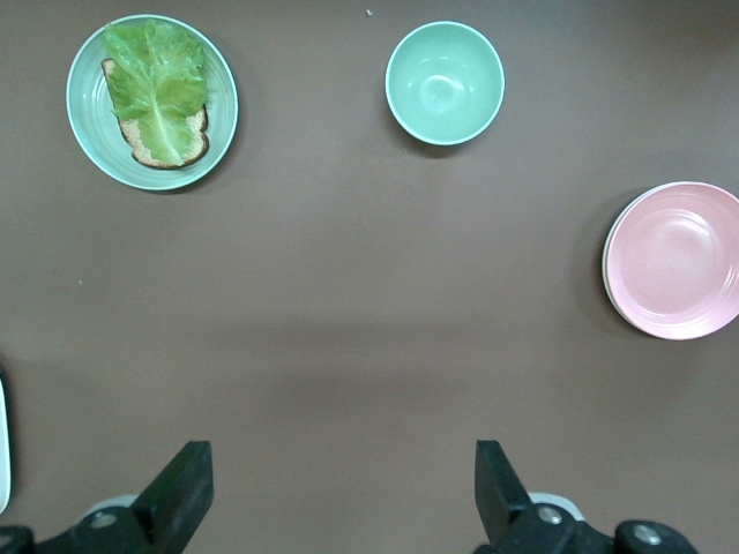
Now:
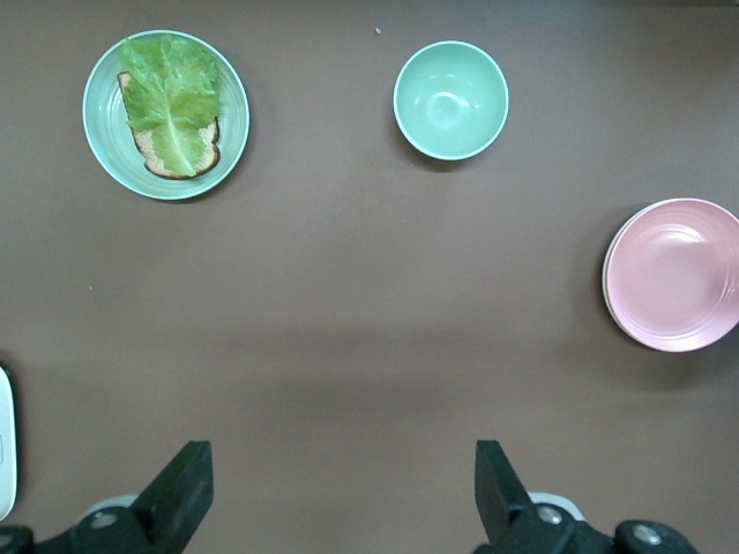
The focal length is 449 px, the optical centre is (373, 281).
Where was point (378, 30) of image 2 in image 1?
[369, 12]
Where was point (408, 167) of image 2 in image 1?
[402, 154]
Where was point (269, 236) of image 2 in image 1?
[261, 226]
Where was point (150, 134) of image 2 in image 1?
[137, 123]
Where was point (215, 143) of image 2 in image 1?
[203, 131]
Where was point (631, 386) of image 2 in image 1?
[632, 375]
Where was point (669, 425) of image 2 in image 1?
[671, 414]
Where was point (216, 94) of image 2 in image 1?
[203, 80]
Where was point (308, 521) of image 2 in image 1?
[306, 515]
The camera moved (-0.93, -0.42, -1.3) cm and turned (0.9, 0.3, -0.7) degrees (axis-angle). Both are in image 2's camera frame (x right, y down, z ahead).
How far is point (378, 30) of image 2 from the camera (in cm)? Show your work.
Same point in image 1: (369, 12)
Lens distortion: small
Without the rotation = (369, 12) rotated by (-0.9, -0.3, 0.7) degrees = (370, 21)
Shift in y = 21 - 30 = -9 px, too small to triangulate
Depth by eye ~ 55.7 cm
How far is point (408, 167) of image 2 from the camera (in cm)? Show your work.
Same point in image 1: (402, 154)
Lens distortion: small
Without the rotation = (402, 154) rotated by (-0.9, -0.3, 0.7) degrees = (401, 162)
Shift in x = 401 - 408 = -7 px, too small to triangulate
Depth by eye ~ 57.5 cm
